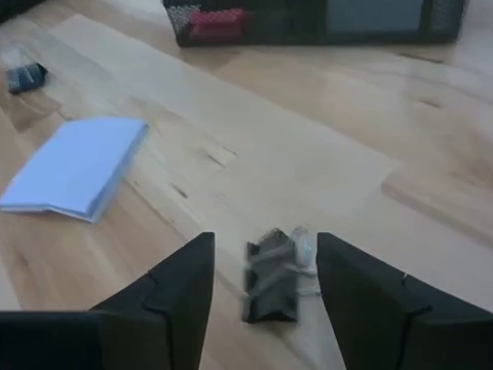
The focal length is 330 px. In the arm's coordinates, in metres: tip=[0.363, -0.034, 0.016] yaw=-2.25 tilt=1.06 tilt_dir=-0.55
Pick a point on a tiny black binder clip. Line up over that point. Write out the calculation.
Tiny black binder clip: pixel (269, 276)
Spot straight below the gripper: (275, 272)
Gap right in the image ≈ -0.003 m
Gap up in the image ≈ -0.001 m
Image right, in the arm's axes = (cos(yaw), sin(yaw)) = (cos(-2.25), sin(-2.25)) = (-0.628, -0.778)
Image up, in the arm's axes = (-sin(yaw), cos(yaw)) = (0.778, -0.628)
Move = gap right · image right + gap up · image up = -0.003 · (-0.628, -0.778) + (-0.001) · (0.778, -0.628) = (0.001, 0.003) m
New position = tip + move = (0.363, -0.034) + (0.001, 0.003) = (0.364, -0.031) m
Length of the move = √(0.001² + 0.003²) = 0.003 m
Lined up already (within 0.02 m)? 0.003 < 0.02, so yes
